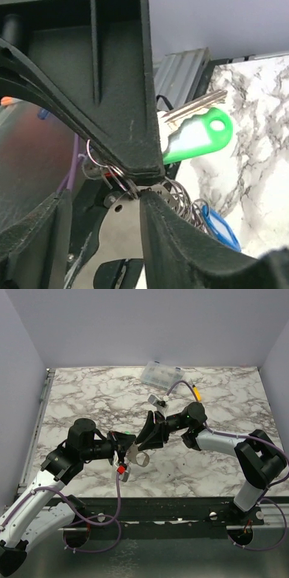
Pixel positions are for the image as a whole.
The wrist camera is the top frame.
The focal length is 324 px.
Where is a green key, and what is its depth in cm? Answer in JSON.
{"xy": [201, 137], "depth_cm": 13.1}
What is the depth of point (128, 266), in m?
0.401
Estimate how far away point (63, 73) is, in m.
0.141
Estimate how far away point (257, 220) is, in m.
0.363
